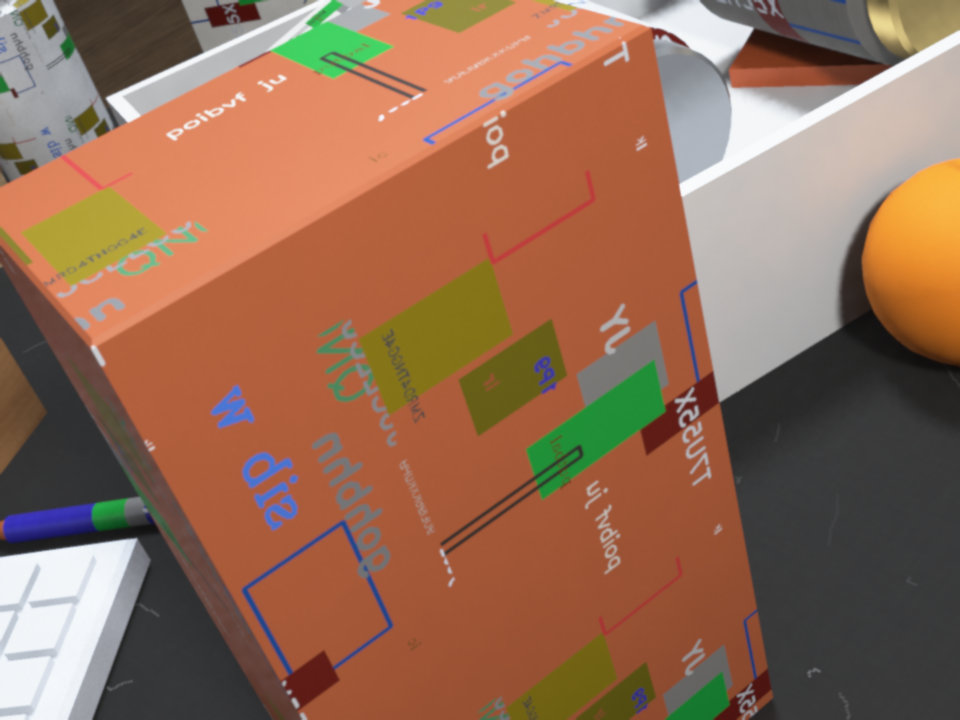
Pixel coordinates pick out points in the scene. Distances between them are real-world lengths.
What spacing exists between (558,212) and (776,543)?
0.167 meters

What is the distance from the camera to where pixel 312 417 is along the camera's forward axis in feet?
0.589

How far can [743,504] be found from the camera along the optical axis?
1.115 ft

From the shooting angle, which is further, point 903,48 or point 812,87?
point 812,87

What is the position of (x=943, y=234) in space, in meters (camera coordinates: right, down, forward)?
(0.125, -0.034, 0.328)

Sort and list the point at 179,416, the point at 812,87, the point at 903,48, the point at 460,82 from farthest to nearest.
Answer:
the point at 812,87
the point at 903,48
the point at 460,82
the point at 179,416

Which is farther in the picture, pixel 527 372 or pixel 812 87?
pixel 812 87

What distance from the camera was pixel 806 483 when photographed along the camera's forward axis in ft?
1.116

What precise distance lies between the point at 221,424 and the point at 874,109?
0.250m

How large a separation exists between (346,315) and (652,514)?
8.7 centimetres

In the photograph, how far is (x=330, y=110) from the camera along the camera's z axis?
0.631 ft

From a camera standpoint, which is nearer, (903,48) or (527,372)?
(527,372)

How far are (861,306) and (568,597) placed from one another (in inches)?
7.87

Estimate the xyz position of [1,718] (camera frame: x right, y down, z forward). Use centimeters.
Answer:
(-12.8, 9.6, 32.5)

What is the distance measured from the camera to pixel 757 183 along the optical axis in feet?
1.124

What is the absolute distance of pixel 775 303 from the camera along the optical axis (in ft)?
1.208

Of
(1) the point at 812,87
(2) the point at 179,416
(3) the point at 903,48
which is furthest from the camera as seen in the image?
(1) the point at 812,87

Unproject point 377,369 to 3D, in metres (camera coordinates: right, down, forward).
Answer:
(-0.015, 0.001, 0.183)

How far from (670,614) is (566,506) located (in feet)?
0.156

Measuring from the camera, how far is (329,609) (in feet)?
0.644

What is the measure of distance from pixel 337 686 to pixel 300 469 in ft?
0.146

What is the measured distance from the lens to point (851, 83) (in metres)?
0.500

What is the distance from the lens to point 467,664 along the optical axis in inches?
8.70
